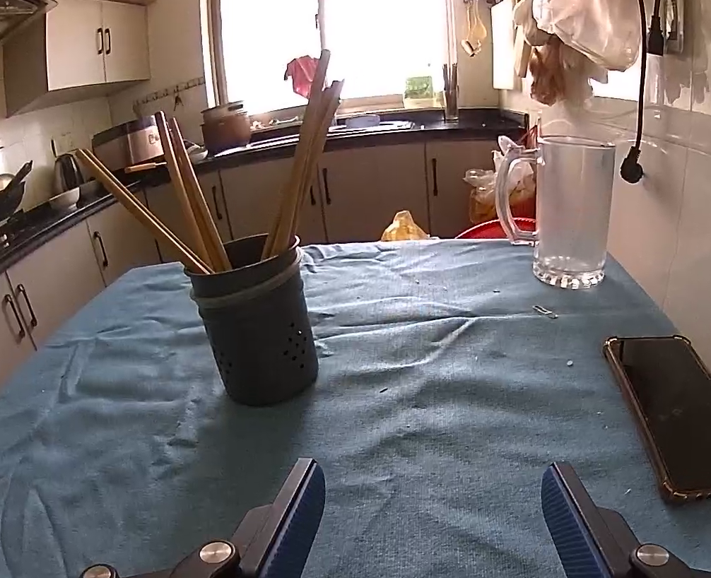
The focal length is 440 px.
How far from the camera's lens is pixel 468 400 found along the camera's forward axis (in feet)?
0.898

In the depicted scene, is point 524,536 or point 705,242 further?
point 705,242

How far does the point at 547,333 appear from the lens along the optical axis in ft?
1.098

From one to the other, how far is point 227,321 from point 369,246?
1.028 ft

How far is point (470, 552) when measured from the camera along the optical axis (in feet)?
0.567

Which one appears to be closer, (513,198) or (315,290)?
(315,290)

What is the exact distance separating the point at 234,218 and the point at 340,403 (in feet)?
4.669

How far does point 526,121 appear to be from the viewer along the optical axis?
1285 mm

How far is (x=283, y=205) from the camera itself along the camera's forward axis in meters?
0.296

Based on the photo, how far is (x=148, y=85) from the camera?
1.927m

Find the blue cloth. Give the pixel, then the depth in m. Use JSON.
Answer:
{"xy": [439, 375], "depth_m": 0.302}

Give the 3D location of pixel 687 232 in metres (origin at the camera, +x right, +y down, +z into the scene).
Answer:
(0.422, -0.092, 0.442)

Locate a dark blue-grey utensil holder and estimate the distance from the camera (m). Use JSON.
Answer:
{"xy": [259, 326], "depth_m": 0.277}

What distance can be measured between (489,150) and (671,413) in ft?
4.219

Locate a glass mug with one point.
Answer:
(571,213)

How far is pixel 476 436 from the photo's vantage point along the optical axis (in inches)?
9.63

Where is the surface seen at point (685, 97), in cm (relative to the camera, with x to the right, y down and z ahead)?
(40.3, -27.3, 40.2)

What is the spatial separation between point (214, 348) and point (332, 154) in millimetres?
1259

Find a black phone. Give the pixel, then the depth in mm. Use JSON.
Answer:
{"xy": [686, 417], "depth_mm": 208}

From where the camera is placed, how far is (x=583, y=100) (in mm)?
773

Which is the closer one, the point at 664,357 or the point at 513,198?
the point at 664,357
